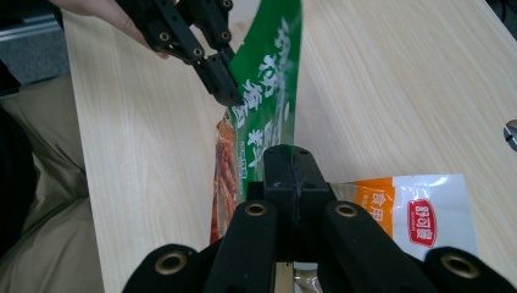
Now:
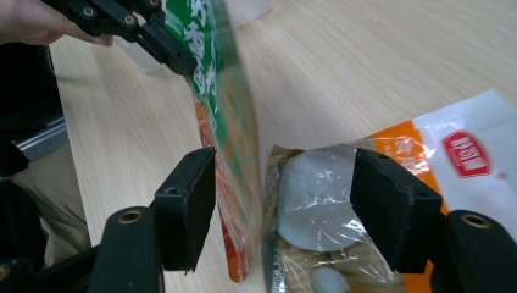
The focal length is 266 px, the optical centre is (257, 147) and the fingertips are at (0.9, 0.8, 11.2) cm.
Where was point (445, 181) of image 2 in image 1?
[399, 238]
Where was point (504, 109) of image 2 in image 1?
[463, 196]
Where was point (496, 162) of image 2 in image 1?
[438, 240]
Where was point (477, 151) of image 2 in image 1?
[429, 224]
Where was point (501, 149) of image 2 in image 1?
[447, 230]
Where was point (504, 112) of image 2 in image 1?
[462, 200]
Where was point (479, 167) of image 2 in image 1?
[427, 239]
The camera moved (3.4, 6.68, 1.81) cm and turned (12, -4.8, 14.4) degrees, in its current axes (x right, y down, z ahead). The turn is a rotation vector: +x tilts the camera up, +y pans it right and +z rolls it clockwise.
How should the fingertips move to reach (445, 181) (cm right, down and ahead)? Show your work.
Same point in image 1: (399, 238)
Lens distortion: small
With the camera's turn undone = (399, 238) rotated by (-12, 4.8, -14.4) degrees = (472, 264)
Shift in y = 264 − 181 = 83 px
Pixels from centre = 264 − 147 = 117 px
Depth = (focal length × move down − pixels from centre × move ahead) / shift = (266 × 6.68 − 117 × 1.81) / 83 = (1776.88 − 211.77) / 83 = 1565.11 / 83 = 18.9 cm
Right of the camera = (x − centre x) × depth / focal length = (445 − 257) × 18.9 / 266 = 13.4 cm
Down from the camera = (y − centre y) × depth / focal length = (181 − 147) × 18.9 / 266 = 2.4 cm
From the fingertips = (right, down, depth) − fingertips = (13.4, 2.4, 18.9) − (0.9, 0.8, 11.2) = (12.5, 1.6, 7.7) cm
Would closing now pinch that exact spot? no
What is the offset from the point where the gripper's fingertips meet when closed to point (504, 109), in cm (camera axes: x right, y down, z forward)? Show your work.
Same point in image 1: (463, 196)
Lens distortion: small
With the camera's turn undone = (463, 196) rotated by (-12, 4.8, -14.4) degrees = (525, 198)
Shift in y = 198 − 109 = 89 px
Pixels from centre = 198 − 147 = 51 px
Depth = (focal length × move down − pixels from centre × move ahead) / shift = (266 × 6.68 − 51 × 1.81) / 89 = (1776.88 − 92.31) / 89 = 1684.57 / 89 = 18.9 cm
Right of the camera ≈ 17.7 cm
Down from the camera ≈ -2.8 cm
From the fingertips = (right, down, depth) − fingertips = (17.7, -2.8, 18.9) − (0.9, 0.8, 11.2) = (16.8, -3.6, 7.7) cm
Would closing now pinch that exact spot? no
